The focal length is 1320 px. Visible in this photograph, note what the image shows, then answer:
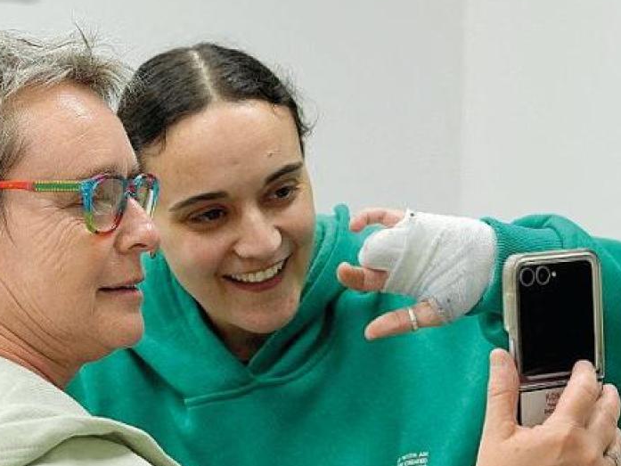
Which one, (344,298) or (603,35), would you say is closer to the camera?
(344,298)

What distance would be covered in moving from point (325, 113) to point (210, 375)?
1.84m

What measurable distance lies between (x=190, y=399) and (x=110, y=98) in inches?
21.0

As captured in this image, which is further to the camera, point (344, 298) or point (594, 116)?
point (594, 116)

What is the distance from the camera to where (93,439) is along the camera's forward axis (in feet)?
3.65

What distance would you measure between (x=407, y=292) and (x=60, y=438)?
663 millimetres

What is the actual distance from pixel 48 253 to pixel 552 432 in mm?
502

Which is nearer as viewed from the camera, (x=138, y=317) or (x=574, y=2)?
(x=138, y=317)

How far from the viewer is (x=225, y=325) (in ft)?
5.86

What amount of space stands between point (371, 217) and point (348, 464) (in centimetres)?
32

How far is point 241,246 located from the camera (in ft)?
5.53

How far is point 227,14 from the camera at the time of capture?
10.7 feet

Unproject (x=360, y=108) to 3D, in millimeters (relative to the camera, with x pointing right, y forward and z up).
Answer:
(134, 3561, 336)

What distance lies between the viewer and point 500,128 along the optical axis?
3653 millimetres

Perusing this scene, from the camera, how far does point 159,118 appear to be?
1694 millimetres

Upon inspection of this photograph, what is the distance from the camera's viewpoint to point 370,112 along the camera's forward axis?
11.8 ft

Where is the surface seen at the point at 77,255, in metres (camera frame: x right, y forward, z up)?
(-0.22, 1.25, -0.02)

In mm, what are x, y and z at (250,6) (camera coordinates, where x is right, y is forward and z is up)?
(-150, 3305, 568)

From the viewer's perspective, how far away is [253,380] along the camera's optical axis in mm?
1749

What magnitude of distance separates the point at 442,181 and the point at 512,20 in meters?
0.49

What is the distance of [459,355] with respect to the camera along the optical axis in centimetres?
178

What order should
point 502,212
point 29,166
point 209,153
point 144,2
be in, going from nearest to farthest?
point 29,166 → point 209,153 → point 144,2 → point 502,212

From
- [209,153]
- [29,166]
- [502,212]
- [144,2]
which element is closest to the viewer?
[29,166]
